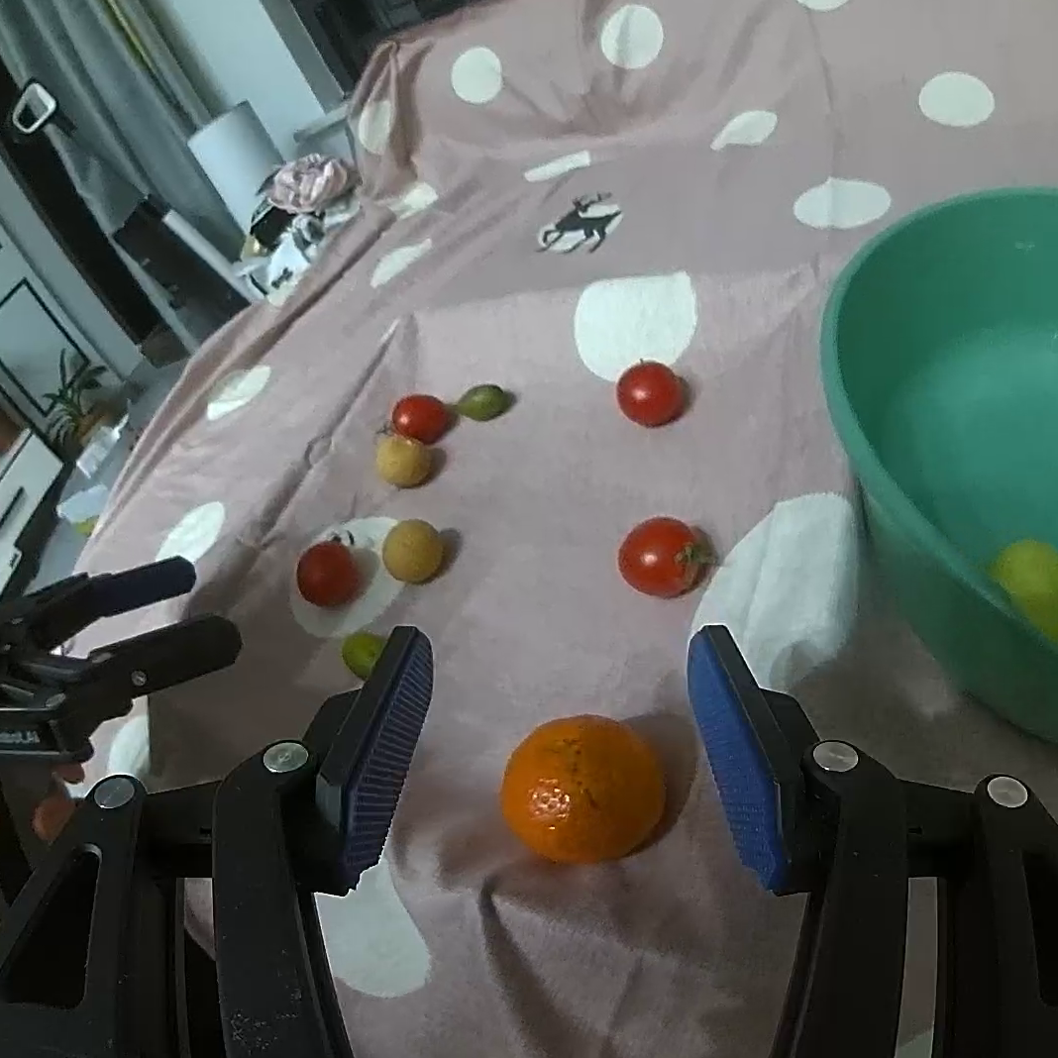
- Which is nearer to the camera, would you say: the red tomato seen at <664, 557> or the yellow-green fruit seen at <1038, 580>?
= yellow-green fruit
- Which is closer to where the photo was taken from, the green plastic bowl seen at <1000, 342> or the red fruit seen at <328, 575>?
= green plastic bowl
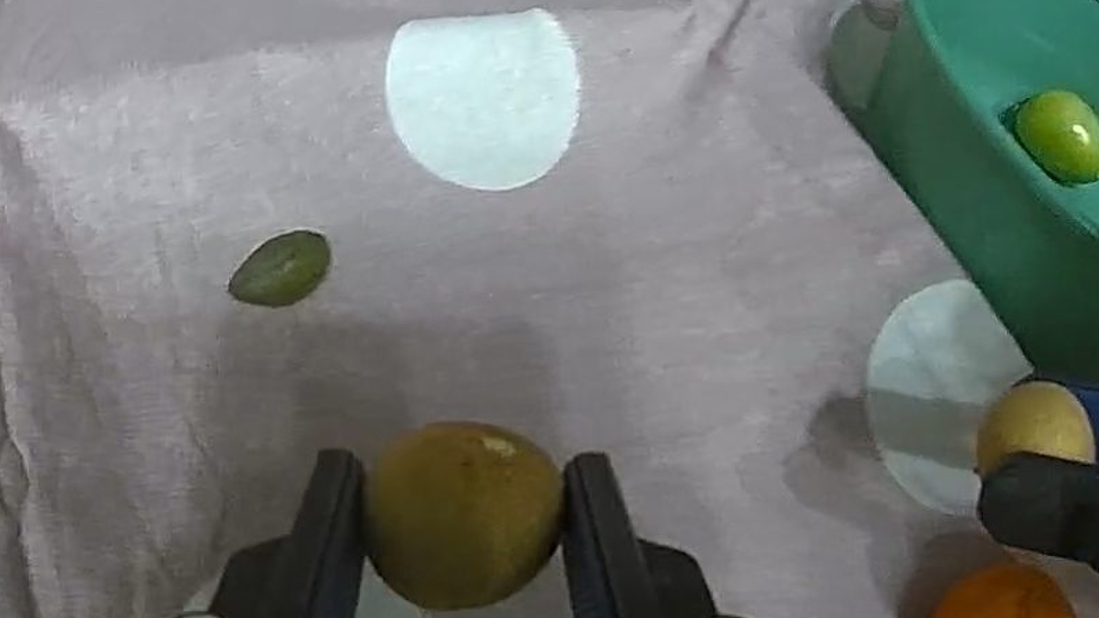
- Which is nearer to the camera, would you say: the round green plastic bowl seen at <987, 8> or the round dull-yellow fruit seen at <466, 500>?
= round dull-yellow fruit
